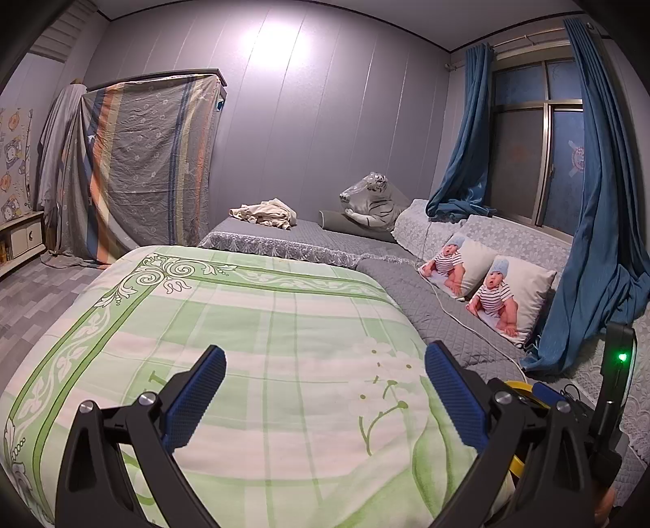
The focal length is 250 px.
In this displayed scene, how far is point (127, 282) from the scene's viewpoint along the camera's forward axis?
1.337 ft

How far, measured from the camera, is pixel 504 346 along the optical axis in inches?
30.46

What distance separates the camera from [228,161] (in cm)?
201.4

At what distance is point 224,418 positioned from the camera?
0.23 meters

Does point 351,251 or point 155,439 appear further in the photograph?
point 351,251

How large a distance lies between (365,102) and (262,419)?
2.63 m

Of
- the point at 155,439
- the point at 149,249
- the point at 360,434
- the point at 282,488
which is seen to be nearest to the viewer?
the point at 155,439

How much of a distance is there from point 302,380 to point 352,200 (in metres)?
2.03

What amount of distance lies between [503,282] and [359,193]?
1.49 metres

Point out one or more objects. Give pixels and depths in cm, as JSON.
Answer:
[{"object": "green floral quilt", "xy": [252, 333], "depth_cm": 39.1}]

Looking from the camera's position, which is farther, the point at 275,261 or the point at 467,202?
the point at 467,202

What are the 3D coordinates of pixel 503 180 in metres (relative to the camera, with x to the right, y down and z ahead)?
(1.513, -0.812, 1.610)

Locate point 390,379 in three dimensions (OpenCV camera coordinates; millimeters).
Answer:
(96, 152, 338)

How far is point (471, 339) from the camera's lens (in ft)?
2.52

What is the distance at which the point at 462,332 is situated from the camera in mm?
817

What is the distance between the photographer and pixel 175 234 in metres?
1.67

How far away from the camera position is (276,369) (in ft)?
1.07

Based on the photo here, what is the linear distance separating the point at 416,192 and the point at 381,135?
71.5 centimetres
